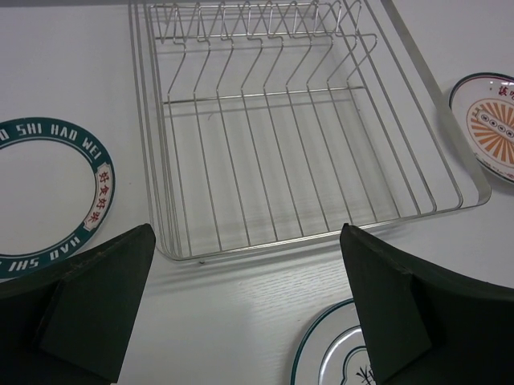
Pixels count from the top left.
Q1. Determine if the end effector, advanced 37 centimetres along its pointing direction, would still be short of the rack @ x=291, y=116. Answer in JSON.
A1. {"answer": false}

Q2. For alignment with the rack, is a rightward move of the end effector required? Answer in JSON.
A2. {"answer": true}

